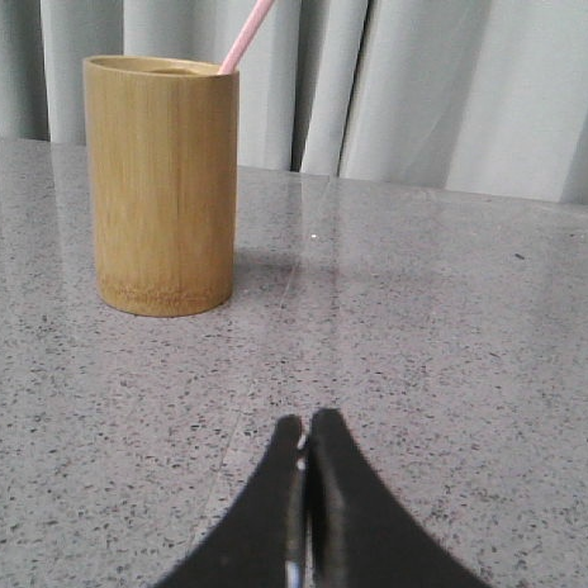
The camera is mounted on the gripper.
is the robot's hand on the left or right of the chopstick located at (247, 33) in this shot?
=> Right
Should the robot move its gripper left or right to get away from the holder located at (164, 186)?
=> Right
